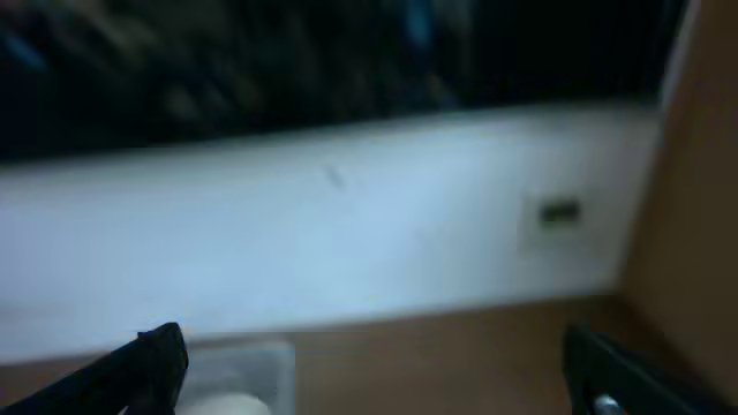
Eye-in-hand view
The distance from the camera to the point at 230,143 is 23.1 inches.
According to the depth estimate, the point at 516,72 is 22.3 inches from the camera.
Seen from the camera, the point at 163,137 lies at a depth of 22.6 inches.
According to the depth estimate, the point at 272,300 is 29.5 inches from the camera.
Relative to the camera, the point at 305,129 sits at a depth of 23.0 inches.
